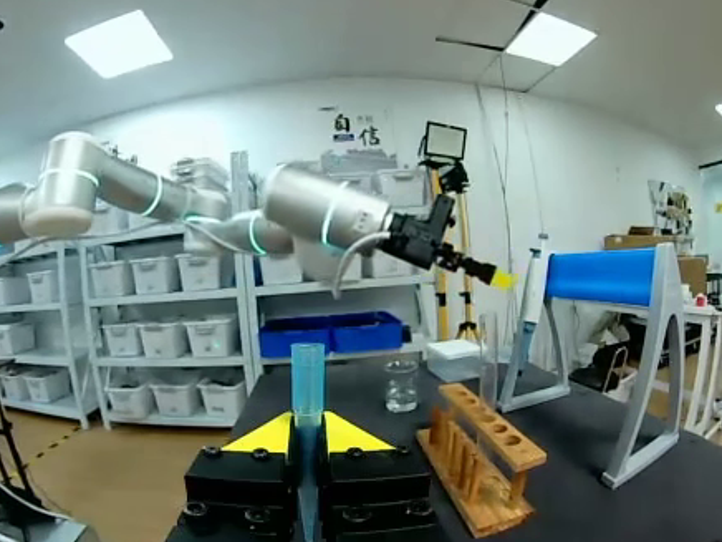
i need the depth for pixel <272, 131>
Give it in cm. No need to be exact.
approx. 254 centimetres
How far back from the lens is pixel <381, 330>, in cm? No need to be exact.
approx. 202 centimetres
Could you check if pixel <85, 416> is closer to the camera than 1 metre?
no
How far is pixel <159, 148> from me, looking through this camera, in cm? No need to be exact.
approx. 242 centimetres
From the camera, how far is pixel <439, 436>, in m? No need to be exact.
approx. 0.42 metres
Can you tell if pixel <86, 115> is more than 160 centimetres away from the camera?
yes
